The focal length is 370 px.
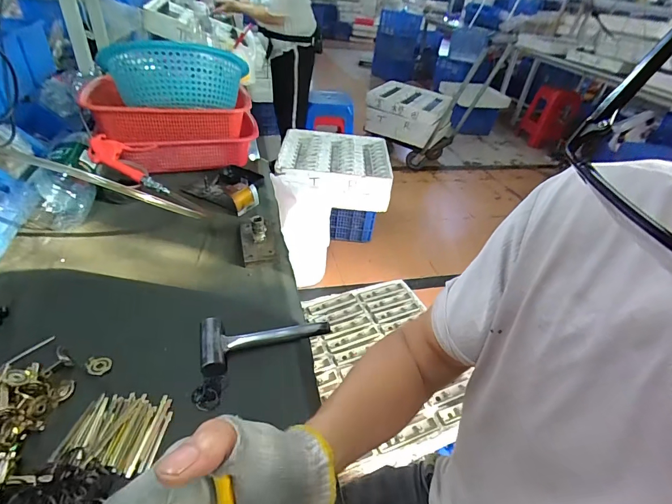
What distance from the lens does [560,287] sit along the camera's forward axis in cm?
25.9

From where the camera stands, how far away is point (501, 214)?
8.571ft

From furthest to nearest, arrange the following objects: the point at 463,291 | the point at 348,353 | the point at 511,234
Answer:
the point at 348,353
the point at 463,291
the point at 511,234

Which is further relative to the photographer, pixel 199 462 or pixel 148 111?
pixel 148 111

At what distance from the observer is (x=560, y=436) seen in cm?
26.2

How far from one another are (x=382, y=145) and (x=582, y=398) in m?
1.957

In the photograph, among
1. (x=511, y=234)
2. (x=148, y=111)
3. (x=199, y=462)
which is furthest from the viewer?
(x=148, y=111)

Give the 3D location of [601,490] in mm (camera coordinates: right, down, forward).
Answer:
(166, 149, 229)

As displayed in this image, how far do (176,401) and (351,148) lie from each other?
1731 millimetres

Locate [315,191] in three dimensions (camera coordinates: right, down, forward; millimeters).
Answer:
(-83, -248, 1504)

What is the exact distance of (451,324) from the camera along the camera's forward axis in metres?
0.352

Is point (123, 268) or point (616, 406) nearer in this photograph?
point (616, 406)

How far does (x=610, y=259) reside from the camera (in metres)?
0.237

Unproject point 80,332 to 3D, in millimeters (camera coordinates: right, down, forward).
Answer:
(-359, 113, 515)

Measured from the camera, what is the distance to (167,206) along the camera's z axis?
55.0 cm

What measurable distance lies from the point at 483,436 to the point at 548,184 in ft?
0.802

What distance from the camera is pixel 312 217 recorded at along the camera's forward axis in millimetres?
1534

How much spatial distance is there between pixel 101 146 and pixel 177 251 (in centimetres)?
29.2

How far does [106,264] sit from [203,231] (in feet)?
0.559

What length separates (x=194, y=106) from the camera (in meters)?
0.782

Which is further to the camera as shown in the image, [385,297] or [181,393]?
[385,297]

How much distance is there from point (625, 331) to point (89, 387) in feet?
1.795

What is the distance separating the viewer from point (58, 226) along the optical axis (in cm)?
69.0
